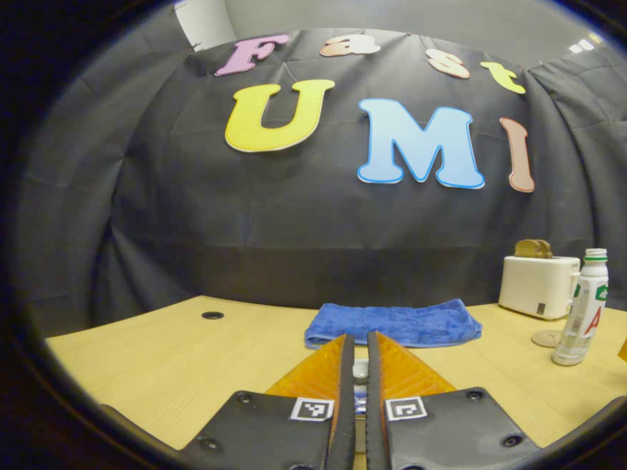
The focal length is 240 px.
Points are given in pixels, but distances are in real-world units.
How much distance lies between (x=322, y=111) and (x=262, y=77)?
337 mm

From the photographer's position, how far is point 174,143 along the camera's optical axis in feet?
2.164

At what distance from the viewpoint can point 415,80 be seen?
585mm

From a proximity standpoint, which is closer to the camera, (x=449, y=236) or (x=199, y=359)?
(x=199, y=359)

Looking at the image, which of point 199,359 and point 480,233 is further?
point 480,233

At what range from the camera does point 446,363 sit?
0.267m

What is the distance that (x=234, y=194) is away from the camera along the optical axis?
629 mm

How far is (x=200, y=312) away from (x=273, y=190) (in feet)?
1.374

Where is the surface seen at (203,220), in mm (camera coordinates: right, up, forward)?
(-332, 47, 636)

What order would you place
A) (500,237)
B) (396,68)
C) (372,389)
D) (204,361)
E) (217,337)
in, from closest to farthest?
(372,389) < (204,361) < (217,337) < (500,237) < (396,68)

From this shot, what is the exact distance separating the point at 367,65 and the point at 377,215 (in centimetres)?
67.0

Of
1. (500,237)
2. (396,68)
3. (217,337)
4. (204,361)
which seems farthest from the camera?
(396,68)

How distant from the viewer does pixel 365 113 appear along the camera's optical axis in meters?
0.603

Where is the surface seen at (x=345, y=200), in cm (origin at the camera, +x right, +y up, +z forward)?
(8.1, 10.2, 59.1)

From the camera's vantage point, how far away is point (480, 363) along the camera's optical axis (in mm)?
237

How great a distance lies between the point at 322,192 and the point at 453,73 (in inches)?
31.04

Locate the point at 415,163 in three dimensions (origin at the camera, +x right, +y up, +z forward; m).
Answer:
(0.274, 0.229, 0.564)

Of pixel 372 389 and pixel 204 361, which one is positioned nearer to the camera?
pixel 372 389

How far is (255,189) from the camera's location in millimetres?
623

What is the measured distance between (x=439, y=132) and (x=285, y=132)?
463 millimetres

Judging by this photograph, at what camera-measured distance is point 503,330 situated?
1.077 ft

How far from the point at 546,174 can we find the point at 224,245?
1.130m

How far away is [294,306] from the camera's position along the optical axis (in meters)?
0.615
